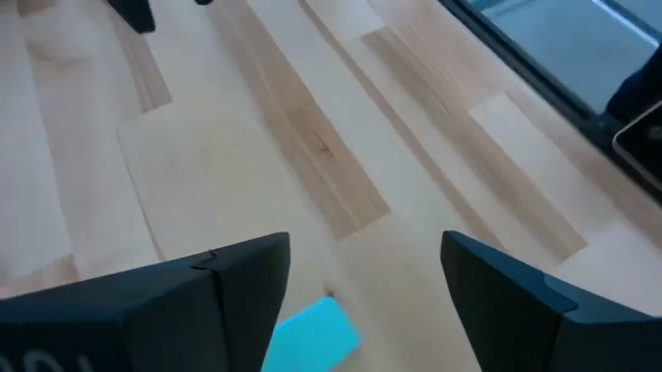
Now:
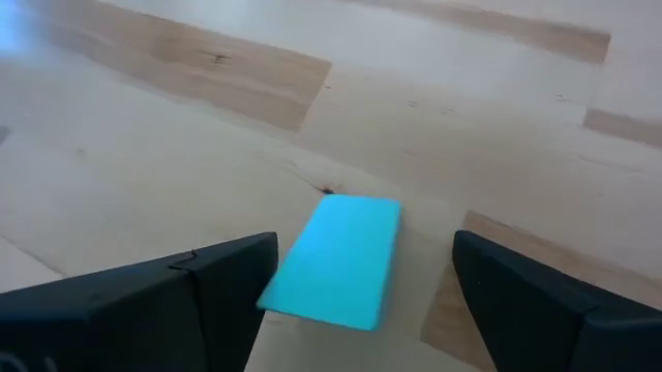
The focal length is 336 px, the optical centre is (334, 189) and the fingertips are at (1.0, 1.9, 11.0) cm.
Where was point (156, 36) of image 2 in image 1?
[296, 101]
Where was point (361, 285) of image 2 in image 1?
out of view
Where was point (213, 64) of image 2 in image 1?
[319, 151]
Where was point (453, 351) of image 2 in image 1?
out of view
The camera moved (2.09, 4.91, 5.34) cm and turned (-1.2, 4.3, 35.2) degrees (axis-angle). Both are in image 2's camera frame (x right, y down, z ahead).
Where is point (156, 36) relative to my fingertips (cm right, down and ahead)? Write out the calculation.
Match in image 1: (296, 101)
Lens distortion: small
With the camera's turn undone = (296, 101) rotated by (1.2, -4.3, -35.2) degrees = (224, 139)
Parallax in y = 139 - 36 = 103 px
Pixels from centre = 139 - 189 = -50 px
Depth = (focal length · move down - pixels from centre · move ahead) / parallax = (336 · 4.91 - (-50) · 5.34) / 103 = (1649.76 - (-267)) / 103 = 1916.76 / 103 = 18.6 cm
Right of the camera ≈ -10.0 cm
Down from the camera ≈ -8.6 cm
From the fingertips = (right, down, depth) - fingertips = (-10.0, -8.6, 18.6) - (1.0, 1.9, 11.0) = (-11.0, -10.5, 7.6) cm
Between the fingers? no
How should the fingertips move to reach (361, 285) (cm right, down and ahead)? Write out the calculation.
Match in image 1: out of view, so can't triangulate
Depth ≈ 9.2 cm
Right of the camera = (x - centre x) · depth / focal length = (361 - 334) · 9.2 / 336 = 0.7 cm
Down from the camera = (y - centre y) · depth / focal length = (285 - 189) · 9.2 / 336 = 2.6 cm
From the fingertips = (right, down, depth) - fingertips = (0.7, 2.6, 9.2) - (1.0, 1.9, 11.0) = (-0.3, 0.7, -1.8) cm
Between the fingers? yes
